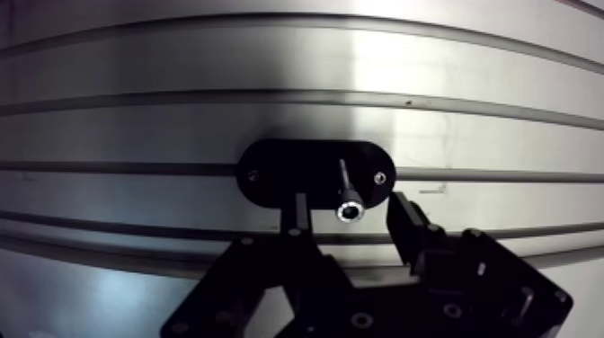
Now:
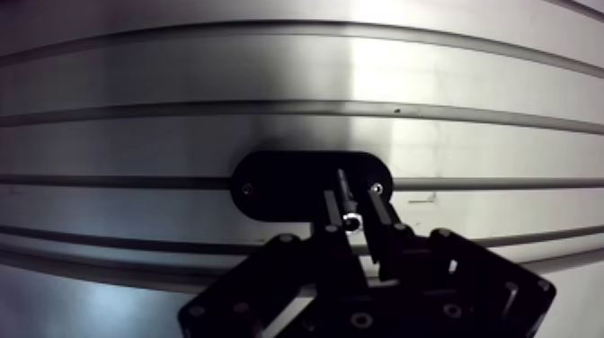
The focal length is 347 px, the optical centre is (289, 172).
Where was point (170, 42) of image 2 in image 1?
[177, 32]
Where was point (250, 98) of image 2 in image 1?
[255, 87]
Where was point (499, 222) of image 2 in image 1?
[503, 216]
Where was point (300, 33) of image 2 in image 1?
[304, 26]
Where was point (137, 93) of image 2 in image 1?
[144, 82]
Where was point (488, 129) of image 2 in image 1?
[493, 122]
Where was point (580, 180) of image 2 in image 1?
[586, 176]
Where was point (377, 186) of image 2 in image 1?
[380, 175]
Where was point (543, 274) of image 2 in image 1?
[547, 270]
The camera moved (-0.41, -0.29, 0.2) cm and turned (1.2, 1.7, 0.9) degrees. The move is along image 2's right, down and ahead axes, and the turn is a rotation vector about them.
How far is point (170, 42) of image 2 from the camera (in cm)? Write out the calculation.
Match in image 1: (177, 32)
Lens distortion: too large to triangulate
Depth by eye ≈ 19.8 cm
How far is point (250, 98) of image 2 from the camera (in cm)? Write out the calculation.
Match in image 1: (255, 87)
Lens distortion: small
Without the rotation = (255, 87) rotated by (-1.2, -1.7, -0.9) degrees = (243, 95)
Shift in x = 243 − 250 = -7 px, too small to triangulate
Depth by eye ≈ 20.9 cm
